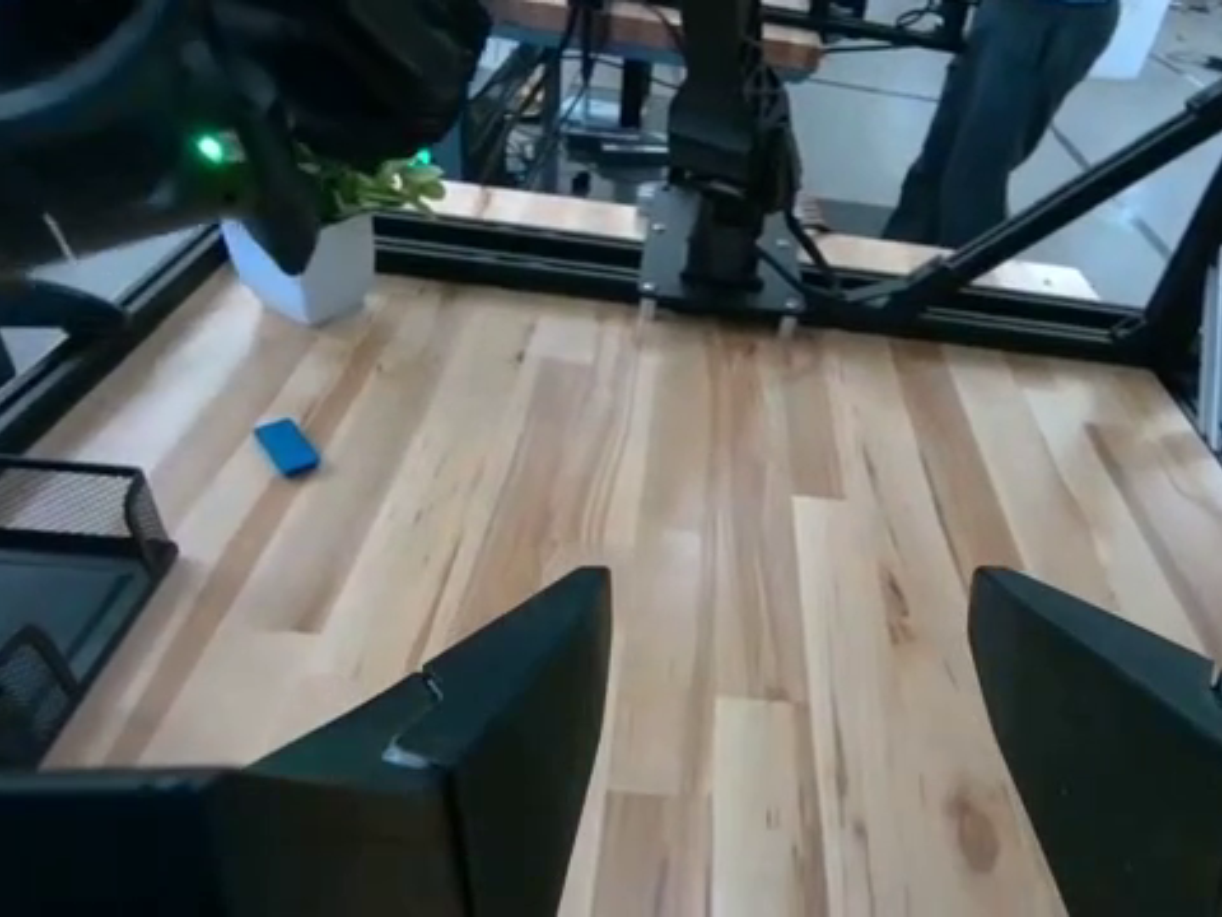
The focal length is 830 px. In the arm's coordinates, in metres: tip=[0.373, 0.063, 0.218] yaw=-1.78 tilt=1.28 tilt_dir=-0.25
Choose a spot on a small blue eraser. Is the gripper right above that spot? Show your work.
Small blue eraser: at (278, 434)
Going straight down, the gripper lands: below the picture
Offset right in the picture ≈ -0.237 m
Offset up in the picture ≈ 0.295 m
Picture right, in the arm's axes = (cos(yaw), sin(yaw)) = (cos(-1.78), sin(-1.78)) = (-0.208, -0.978)
Picture up, in the arm's axes = (-sin(yaw), cos(yaw)) = (0.978, -0.208)
Move = offset right × picture right + offset up × picture up = -0.237 × (-0.208, -0.978) + 0.295 × (0.978, -0.208) = (0.338, 0.170) m
New position = tip + move = (0.373, 0.063) + (0.338, 0.170) = (0.711, 0.233) m
Length of the move = √(0.338² + 0.170²) = 0.378 m
Lined up (within 0.02 m)? 0.378 ≥ 0.02, so no
